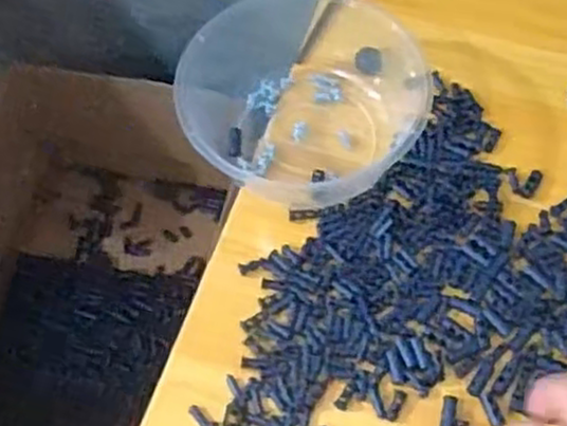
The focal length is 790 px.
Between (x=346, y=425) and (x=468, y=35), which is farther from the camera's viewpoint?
(x=468, y=35)

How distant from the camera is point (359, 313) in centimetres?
43.4

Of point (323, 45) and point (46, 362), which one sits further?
point (46, 362)

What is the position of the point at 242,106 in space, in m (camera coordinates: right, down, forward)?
(-0.026, -0.068, 0.509)

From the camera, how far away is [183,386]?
42.3cm

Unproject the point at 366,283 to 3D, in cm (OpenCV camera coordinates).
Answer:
(4.7, 4.0, 44.3)

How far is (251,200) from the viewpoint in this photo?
46.8cm

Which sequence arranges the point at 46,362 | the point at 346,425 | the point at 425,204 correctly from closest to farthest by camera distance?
the point at 346,425 < the point at 425,204 < the point at 46,362

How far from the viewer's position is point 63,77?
0.957 m

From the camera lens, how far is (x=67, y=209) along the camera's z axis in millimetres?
978

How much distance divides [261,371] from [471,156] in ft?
0.601

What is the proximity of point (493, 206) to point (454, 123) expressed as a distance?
63mm

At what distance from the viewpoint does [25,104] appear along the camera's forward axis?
3.048ft

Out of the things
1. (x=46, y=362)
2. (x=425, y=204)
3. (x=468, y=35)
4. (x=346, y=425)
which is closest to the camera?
(x=346, y=425)

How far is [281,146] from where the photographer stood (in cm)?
49.3

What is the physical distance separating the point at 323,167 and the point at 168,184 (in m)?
0.587

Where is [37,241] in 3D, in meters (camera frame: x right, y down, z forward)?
(-0.294, 0.035, 0.953)

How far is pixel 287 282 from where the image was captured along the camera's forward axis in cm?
44.7

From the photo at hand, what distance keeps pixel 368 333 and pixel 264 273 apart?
0.069m

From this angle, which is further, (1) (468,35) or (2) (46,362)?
(2) (46,362)

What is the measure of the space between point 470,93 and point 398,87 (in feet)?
0.162

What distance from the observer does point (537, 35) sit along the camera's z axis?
0.525 metres

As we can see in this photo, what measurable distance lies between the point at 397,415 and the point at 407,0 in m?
0.287
